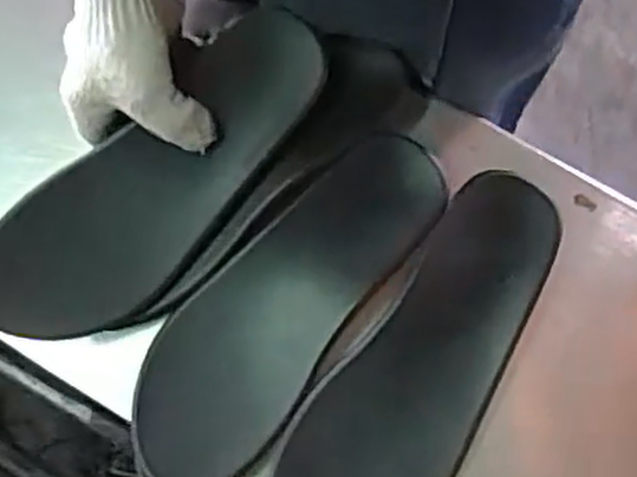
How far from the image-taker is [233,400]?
1.742ft

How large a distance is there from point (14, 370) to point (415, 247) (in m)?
0.283

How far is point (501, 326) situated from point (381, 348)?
2.96 inches

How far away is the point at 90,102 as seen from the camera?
1.653ft

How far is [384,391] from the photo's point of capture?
53.2 cm

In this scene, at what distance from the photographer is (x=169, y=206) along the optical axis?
1.761 ft

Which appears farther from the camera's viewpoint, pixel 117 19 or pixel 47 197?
pixel 47 197

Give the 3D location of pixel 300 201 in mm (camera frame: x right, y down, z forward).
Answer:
(-11, -24, 553)

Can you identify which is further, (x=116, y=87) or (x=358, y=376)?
(x=358, y=376)

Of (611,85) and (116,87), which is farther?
(611,85)

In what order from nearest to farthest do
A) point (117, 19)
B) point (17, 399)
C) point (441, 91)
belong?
1. point (117, 19)
2. point (441, 91)
3. point (17, 399)

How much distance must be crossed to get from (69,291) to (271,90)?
177 millimetres

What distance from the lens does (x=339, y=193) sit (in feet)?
1.816

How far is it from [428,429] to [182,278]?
0.584ft

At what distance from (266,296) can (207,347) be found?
0.160ft

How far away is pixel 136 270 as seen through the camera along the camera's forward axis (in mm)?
531

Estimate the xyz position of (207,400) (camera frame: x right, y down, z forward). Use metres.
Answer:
(-0.069, 0.100, 0.530)

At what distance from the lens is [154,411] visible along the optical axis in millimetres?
527

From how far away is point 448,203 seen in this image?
0.555 metres

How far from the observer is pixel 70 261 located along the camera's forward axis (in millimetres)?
526

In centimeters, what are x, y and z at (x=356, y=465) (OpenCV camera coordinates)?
(2.3, 13.7, 52.1)

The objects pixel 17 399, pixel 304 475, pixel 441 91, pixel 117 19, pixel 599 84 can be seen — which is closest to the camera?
pixel 117 19

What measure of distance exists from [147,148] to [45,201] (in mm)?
71
